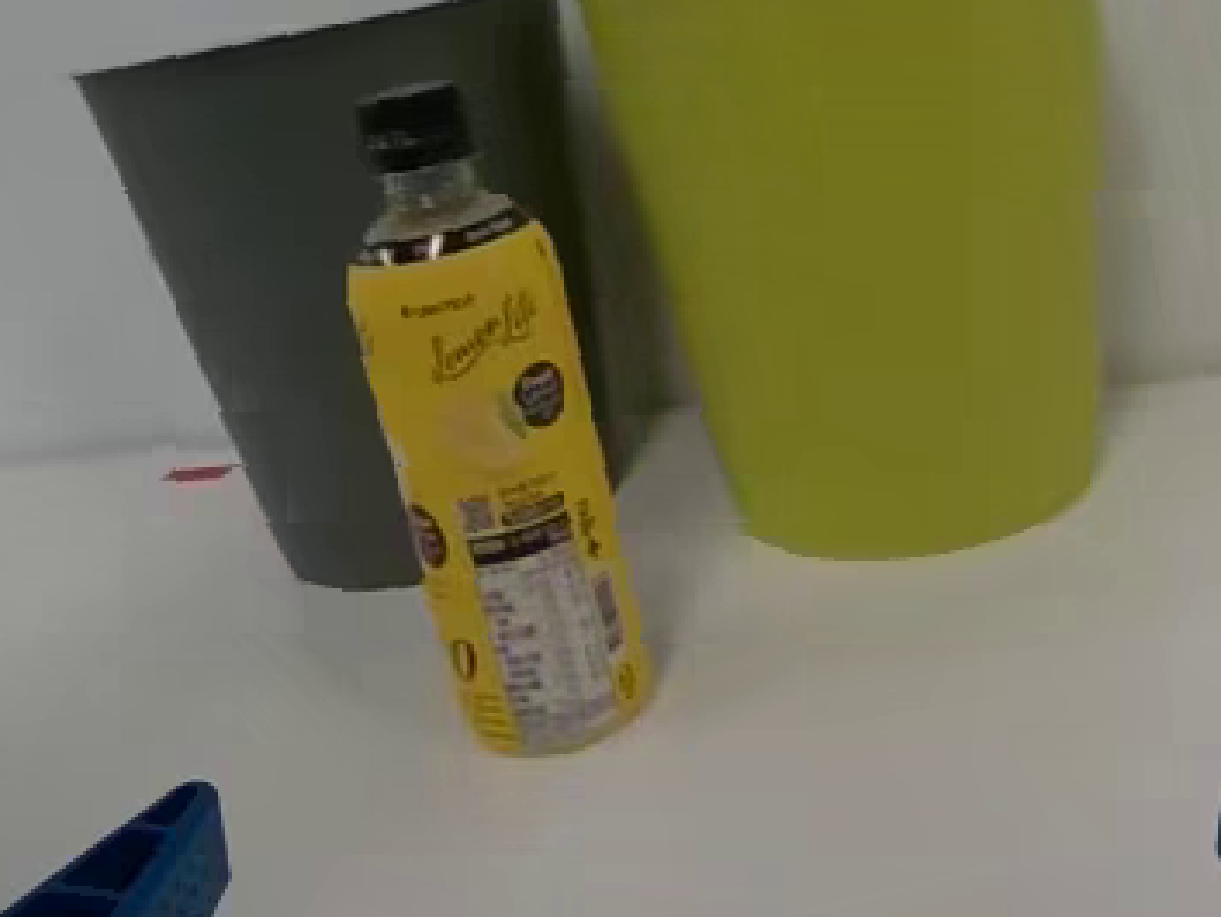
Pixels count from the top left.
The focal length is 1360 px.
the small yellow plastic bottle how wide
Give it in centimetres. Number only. 6.0
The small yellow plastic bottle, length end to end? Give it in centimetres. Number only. 18.7
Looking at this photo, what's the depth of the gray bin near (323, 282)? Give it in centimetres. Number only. 51.1
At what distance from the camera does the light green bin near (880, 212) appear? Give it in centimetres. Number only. 46.0
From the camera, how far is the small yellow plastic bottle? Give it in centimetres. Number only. 39.6
